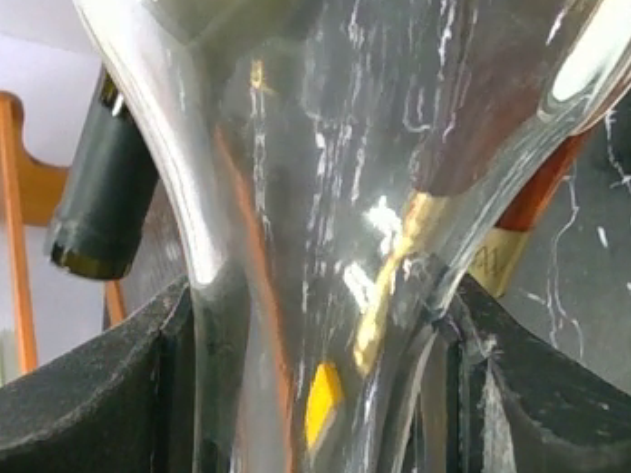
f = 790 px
From the look of it, the point at (x=555, y=100) is 10 cm from the camera.
The straight-line distance between the point at (x=26, y=42) and the point at (x=555, y=100) is 90 cm.
As for the point at (x=475, y=452) and the point at (x=26, y=42), the farther away is the point at (x=26, y=42).
From where the picture was taken, the point at (x=396, y=198) is about 10 cm away.
From the look of it, the point at (x=4, y=160) is 68 cm from the camera.
Depth comparison of the point at (x=582, y=305) and the point at (x=120, y=428): the farther is the point at (x=582, y=305).
